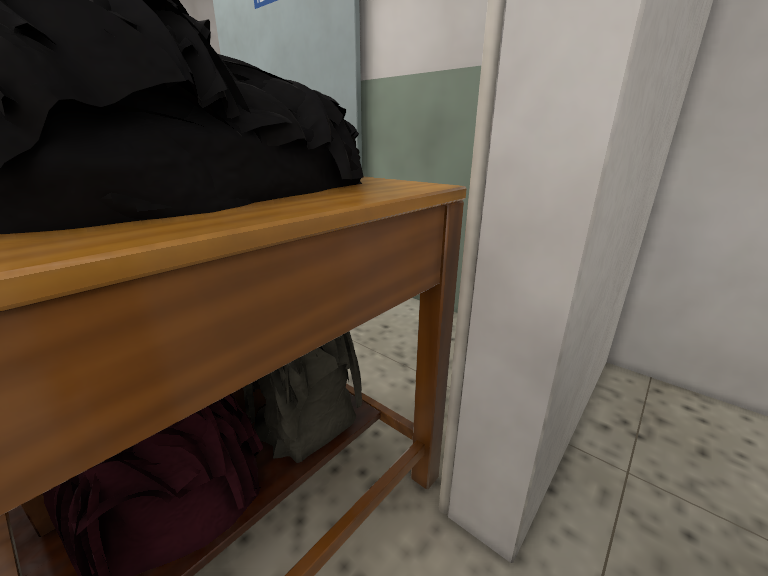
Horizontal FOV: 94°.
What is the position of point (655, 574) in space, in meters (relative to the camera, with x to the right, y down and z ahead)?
(0.563, 0.594, 0.737)

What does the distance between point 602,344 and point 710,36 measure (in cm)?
92.0

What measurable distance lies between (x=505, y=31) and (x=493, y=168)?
0.563 feet

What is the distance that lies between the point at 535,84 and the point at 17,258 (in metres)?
0.561

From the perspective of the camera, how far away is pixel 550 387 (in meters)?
0.576

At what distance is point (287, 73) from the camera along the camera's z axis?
205.6cm

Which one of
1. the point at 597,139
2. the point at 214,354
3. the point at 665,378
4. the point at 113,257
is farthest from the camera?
the point at 665,378

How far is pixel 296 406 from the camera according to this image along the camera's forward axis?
0.757 m

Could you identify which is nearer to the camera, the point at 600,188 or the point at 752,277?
the point at 600,188

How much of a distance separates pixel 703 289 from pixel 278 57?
232.0 cm

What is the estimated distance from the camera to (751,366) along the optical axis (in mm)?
1153

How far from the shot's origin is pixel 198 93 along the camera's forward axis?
1.289ft

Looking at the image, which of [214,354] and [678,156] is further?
[678,156]

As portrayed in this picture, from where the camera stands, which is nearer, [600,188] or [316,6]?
[600,188]

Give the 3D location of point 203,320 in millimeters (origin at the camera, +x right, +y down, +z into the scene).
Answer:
(-174, 31, 344)

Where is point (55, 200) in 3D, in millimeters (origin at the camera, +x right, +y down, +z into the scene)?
(-292, -78, 317)

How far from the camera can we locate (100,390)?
0.291 m

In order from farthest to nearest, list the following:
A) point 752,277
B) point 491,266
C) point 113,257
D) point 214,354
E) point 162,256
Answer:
point 752,277, point 491,266, point 214,354, point 162,256, point 113,257

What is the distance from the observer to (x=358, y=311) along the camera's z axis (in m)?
0.522

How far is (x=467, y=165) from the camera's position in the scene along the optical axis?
157.2cm

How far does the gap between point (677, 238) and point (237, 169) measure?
1.372m

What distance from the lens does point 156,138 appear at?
36.8 cm

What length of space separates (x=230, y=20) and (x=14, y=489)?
2791 millimetres
